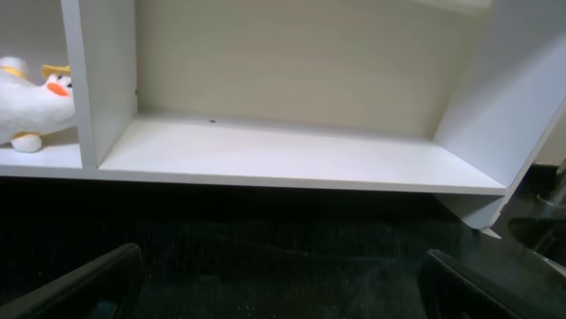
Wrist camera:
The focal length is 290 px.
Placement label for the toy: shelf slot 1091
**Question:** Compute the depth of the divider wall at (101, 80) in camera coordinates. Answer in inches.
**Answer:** About 11.4 inches.

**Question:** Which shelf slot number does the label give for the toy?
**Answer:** The label gives shelf slot 1091 for the toy.

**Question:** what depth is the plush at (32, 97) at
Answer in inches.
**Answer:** About 11.3 inches.

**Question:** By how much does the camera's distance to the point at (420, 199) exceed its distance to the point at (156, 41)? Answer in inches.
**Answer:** About 3.9 inches.

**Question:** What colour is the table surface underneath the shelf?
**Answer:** Black or very dark

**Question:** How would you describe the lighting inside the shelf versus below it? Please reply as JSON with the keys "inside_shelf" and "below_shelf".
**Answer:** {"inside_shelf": "bright", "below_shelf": "dark"}

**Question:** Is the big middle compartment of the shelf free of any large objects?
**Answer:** Yes, it is.

